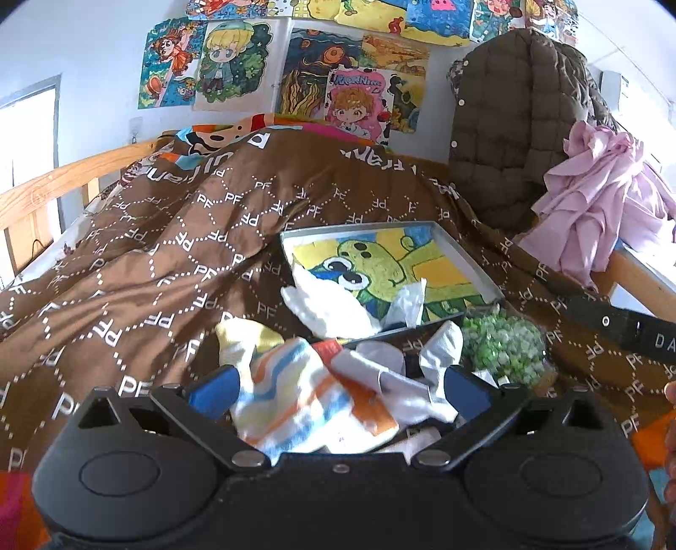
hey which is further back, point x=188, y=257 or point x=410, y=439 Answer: point x=188, y=257
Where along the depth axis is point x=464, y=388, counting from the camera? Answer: about 11.9 cm
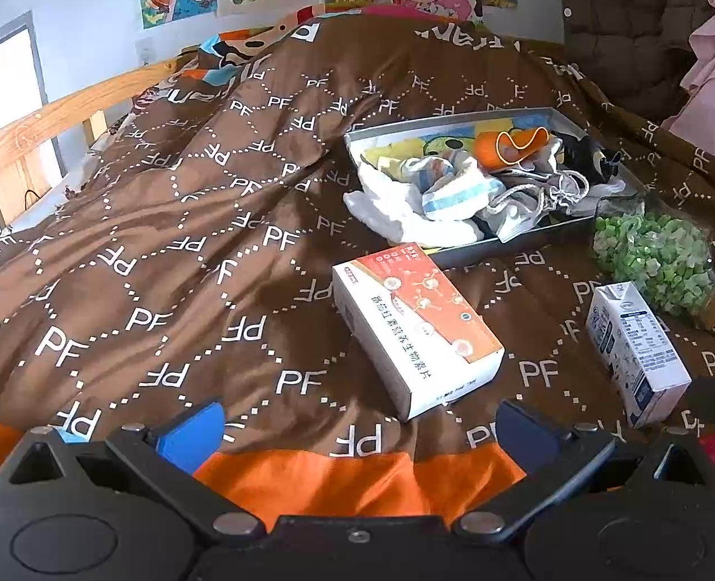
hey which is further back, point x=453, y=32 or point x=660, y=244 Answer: point x=453, y=32
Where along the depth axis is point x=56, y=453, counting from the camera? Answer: about 7.0 cm
